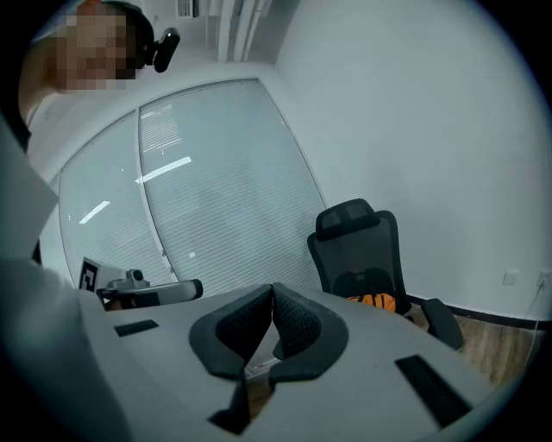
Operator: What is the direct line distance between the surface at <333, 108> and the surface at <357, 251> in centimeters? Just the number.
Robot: 91.7
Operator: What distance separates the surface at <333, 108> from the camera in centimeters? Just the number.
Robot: 66.6
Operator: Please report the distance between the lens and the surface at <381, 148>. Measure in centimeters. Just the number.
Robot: 53.4
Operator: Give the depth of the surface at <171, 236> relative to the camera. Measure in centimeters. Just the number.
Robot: 62.6
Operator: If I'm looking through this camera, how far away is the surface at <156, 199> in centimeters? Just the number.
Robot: 61.3
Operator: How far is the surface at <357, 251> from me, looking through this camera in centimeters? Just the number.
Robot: 64.5
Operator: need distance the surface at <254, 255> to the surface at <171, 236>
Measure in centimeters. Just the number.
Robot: 49.9
